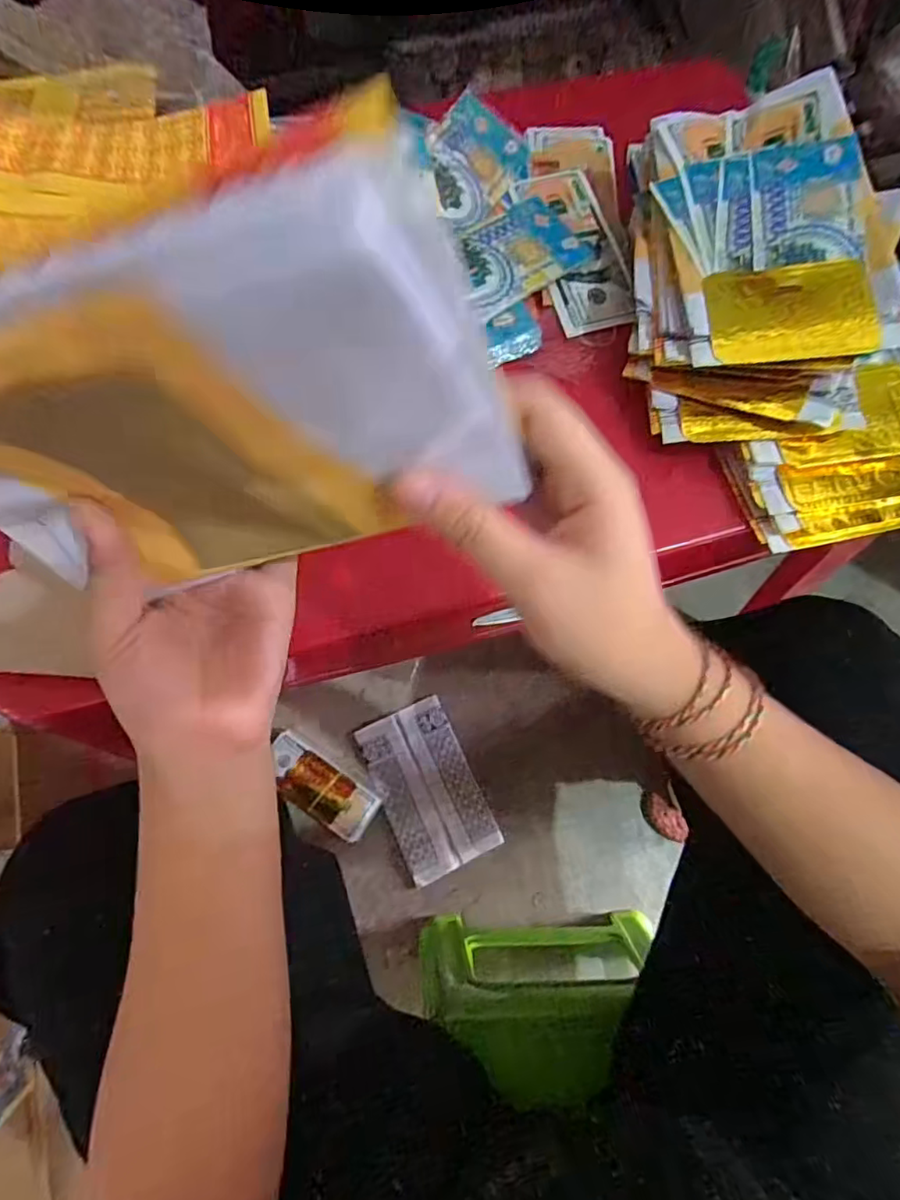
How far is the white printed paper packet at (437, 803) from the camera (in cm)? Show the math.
Opposite edges: (388, 714), (460, 867)
True span ~ 22.8 cm
Apparent span = sqrt((460 - 388)**2 + (867 - 714)**2) = 169 px
Focal length ~ 580 px
Depth = focal length * true span / apparent span = 580 * 22.8 / 169 = 78.2 cm
